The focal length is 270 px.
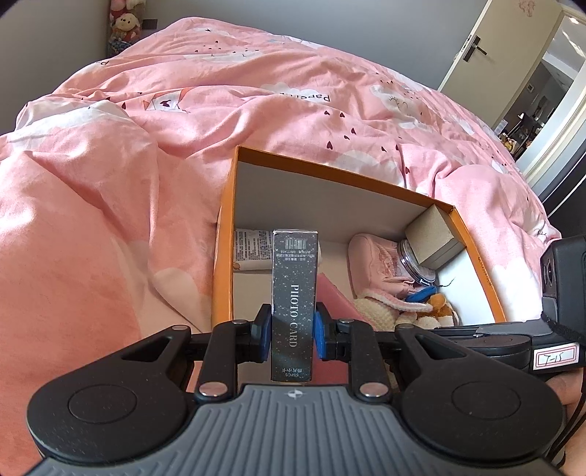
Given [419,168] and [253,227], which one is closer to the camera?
[253,227]

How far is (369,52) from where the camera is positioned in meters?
1.623

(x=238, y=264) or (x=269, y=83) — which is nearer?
(x=238, y=264)

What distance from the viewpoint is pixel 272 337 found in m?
0.142

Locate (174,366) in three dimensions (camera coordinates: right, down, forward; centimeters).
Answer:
(-3.6, 3.7, 7.1)

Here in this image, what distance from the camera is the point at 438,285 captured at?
340 millimetres

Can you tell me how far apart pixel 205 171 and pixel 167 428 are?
32.6 cm

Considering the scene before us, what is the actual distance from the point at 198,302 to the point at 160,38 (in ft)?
2.860

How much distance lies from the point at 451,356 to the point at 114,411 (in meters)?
0.097

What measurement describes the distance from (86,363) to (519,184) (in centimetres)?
78.4

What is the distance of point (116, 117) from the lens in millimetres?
261

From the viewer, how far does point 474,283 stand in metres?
0.287

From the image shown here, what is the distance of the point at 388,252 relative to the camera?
34.7cm

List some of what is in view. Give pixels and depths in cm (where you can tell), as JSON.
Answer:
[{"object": "rumpled pink duvet", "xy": [146, 164], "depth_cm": 25.4}, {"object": "door", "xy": [472, 44], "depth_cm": 131.0}, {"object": "dark photo card box", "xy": [293, 293], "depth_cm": 14.3}, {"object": "orange box", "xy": [225, 234]}]

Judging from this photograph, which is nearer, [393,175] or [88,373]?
[88,373]

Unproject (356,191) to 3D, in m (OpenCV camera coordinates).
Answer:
(0.068, -0.057, 0.290)

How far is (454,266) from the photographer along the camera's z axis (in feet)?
1.052

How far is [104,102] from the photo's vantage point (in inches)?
10.85
